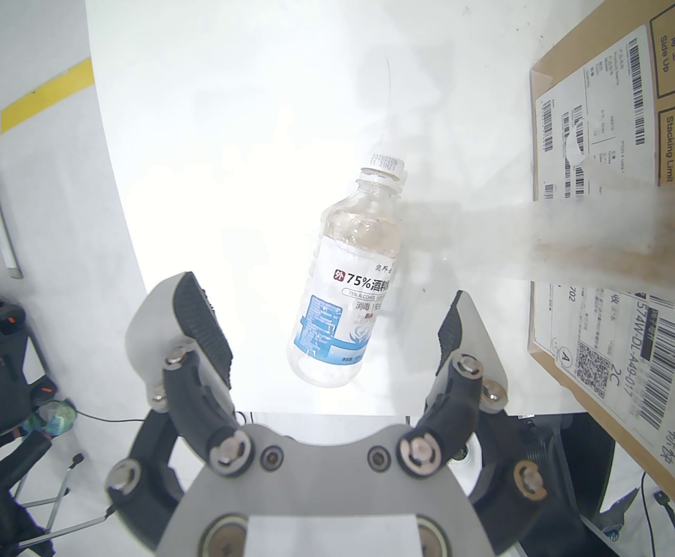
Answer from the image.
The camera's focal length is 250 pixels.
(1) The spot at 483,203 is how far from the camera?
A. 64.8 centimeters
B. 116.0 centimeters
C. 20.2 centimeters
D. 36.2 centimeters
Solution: C. 20.2 centimeters
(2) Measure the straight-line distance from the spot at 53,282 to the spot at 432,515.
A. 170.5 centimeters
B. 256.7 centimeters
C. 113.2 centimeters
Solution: A. 170.5 centimeters
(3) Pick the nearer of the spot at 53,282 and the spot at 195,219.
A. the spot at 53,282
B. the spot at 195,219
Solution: B. the spot at 195,219
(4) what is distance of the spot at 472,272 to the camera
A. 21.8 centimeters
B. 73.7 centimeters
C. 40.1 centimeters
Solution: A. 21.8 centimeters
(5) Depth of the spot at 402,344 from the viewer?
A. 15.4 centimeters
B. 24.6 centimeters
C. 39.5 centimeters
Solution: B. 24.6 centimeters
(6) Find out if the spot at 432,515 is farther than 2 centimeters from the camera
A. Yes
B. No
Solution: A. Yes
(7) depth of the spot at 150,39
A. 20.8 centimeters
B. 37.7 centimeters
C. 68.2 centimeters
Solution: A. 20.8 centimeters
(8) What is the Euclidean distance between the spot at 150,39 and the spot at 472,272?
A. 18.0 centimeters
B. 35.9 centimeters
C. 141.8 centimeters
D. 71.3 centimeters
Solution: B. 35.9 centimeters
